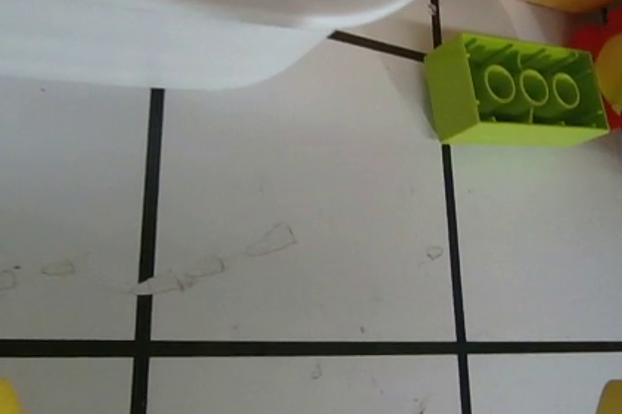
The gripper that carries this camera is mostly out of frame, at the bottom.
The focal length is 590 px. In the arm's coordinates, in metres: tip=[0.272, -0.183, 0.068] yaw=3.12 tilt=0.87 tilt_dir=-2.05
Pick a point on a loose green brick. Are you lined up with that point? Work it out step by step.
Loose green brick: at (516, 90)
Going straight down, the gripper lands at: (193, 396)
Error right in the picture ≈ 0.098 m
Error up in the picture ≈ 0.096 m
Picture right, in the arm's axes = (cos(yaw), sin(yaw)) = (cos(3.12), sin(3.12)) = (-1.000, 0.022)
Picture up, in the arm's axes = (-sin(yaw), cos(yaw)) = (-0.022, -1.000)
Move = error right · picture right + error up · picture up = 0.098 · (-1.000, 0.022) + 0.096 · (-0.022, -1.000) = (-0.100, -0.094) m
New position = tip + move = (0.272, -0.183) + (-0.100, -0.094) = (0.172, -0.277) m
Distance to move = √((-0.100)² + (-0.094)²) = 0.137 m
Lined up (within 0.02 m)? 0.137 ≥ 0.02, so no
